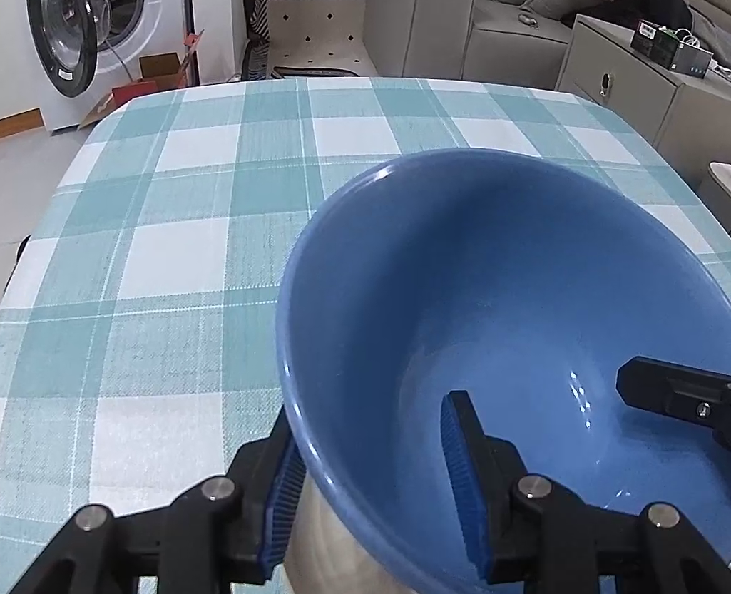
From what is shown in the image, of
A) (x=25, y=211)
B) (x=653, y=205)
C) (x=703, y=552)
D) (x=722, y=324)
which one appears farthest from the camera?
(x=25, y=211)

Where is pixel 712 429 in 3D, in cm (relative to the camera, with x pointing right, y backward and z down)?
(12.7, -11.8, 5.0)

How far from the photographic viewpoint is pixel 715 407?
0.105m

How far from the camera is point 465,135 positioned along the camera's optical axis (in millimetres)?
423

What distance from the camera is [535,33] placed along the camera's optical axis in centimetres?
111.2

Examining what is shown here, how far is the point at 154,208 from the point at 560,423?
0.321 metres

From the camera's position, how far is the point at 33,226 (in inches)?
37.40

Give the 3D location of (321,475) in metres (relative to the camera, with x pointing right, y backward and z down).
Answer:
(-0.009, -0.081, 0.035)

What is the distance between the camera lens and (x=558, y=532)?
0.063 meters

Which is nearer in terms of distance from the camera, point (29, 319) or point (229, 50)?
point (29, 319)

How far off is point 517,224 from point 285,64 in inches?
68.56

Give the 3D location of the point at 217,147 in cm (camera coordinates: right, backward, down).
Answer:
(-14.1, -37.9, -14.0)

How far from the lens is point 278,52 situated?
66.64 inches

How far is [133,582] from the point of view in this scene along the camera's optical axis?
0.063 meters

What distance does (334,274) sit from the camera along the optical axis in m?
0.133

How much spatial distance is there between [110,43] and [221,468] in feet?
4.782

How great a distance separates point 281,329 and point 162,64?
1.436 meters

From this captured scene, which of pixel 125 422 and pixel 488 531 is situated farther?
pixel 125 422

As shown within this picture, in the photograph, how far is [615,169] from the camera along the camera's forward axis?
41.5cm

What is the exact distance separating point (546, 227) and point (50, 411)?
28.4 cm

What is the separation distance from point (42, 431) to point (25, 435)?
0.014 metres

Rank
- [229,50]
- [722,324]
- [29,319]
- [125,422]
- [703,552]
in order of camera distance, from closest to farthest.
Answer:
[703,552] < [722,324] < [125,422] < [29,319] < [229,50]

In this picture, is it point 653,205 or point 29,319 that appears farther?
point 653,205
